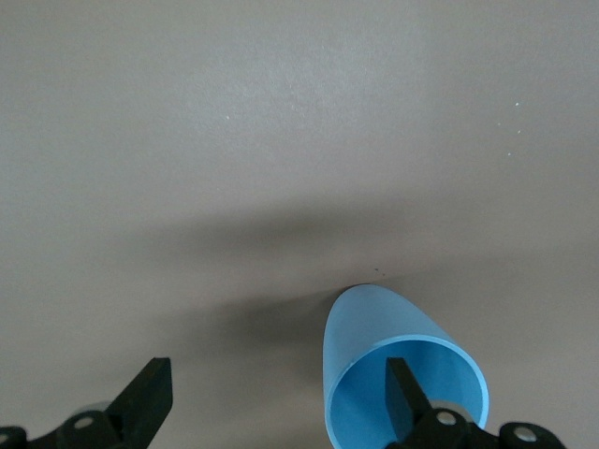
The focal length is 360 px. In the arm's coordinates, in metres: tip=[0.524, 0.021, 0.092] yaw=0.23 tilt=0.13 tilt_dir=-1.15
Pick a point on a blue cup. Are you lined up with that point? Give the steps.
Blue cup: at (372, 325)
Going straight down, the gripper lands at: (284, 287)
Gap right in the image ≈ 0.048 m
Gap up in the image ≈ 0.006 m, ignoring height (the point only appears below the landing spot because of the viewpoint)
Image right, in the arm's axes = (cos(yaw), sin(yaw)) = (cos(0.23), sin(0.23)) = (0.974, 0.228)
Image up, in the arm's axes = (-sin(yaw), cos(yaw)) = (-0.228, 0.974)
Move = gap right · image right + gap up · image up = 0.048 · (0.974, 0.228) + 0.006 · (-0.228, 0.974) = (0.045, 0.017) m
Target = tip + move = (0.524, 0.021) + (0.045, 0.017) = (0.569, 0.038) m
Distance to move = √(0.045² + 0.017²) = 0.048 m
Lined up (within 0.02 m)? 0.048 ≥ 0.02, so no
